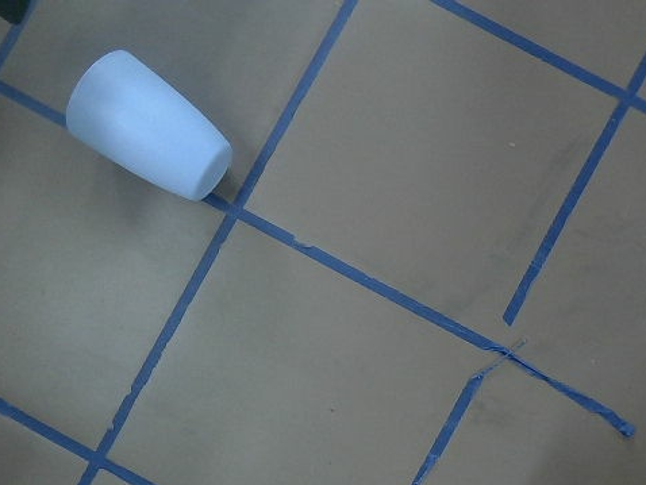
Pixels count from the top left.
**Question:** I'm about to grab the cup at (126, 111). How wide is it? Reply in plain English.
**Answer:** 69 mm

